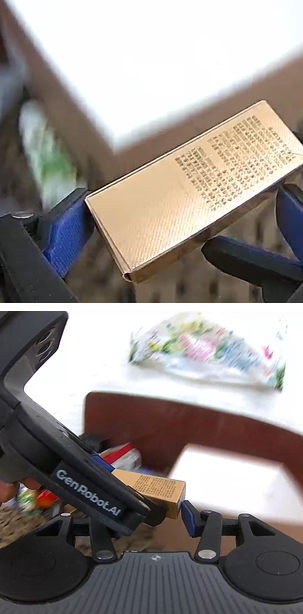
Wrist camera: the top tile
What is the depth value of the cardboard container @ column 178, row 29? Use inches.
It's 12.1 in away.
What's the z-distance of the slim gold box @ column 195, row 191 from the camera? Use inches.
Roughly 5.0 in from the viewpoint.
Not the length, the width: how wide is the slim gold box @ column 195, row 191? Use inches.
Around 1.2 in, I'd say.
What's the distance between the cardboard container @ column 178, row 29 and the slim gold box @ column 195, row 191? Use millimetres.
Straight line: 197 mm.
